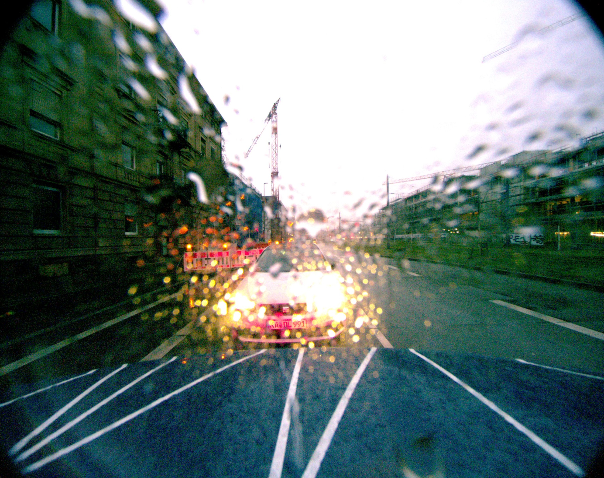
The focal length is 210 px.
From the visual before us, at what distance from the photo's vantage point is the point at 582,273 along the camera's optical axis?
8.66 meters

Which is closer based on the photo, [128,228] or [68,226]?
[68,226]

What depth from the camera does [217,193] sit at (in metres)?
23.2

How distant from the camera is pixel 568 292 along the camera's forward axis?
5706mm

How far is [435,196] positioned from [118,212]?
84321 millimetres

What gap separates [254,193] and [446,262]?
2795 cm

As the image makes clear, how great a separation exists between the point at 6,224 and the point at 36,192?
1610mm

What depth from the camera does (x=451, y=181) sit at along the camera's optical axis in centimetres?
6818

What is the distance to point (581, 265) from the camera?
11.4 metres

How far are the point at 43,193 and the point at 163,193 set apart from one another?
5074 mm

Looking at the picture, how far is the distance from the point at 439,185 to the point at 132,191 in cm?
8543

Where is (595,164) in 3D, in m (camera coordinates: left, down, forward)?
(-46.47, -12.20, 33.73)

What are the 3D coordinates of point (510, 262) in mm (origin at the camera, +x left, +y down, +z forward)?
(-11901, 1214, 12158)

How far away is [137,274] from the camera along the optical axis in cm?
987

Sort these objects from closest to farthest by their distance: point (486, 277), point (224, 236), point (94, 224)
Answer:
point (486, 277), point (94, 224), point (224, 236)

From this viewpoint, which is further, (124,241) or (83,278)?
(124,241)

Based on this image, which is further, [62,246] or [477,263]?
[477,263]

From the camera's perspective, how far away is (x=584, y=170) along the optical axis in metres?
35.0

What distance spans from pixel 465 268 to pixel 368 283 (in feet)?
17.0

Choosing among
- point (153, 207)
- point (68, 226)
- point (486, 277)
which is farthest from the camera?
point (153, 207)

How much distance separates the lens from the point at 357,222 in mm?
42834

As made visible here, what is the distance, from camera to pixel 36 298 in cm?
593

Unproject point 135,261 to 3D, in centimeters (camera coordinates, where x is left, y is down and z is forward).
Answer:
(944, 111, 1193)
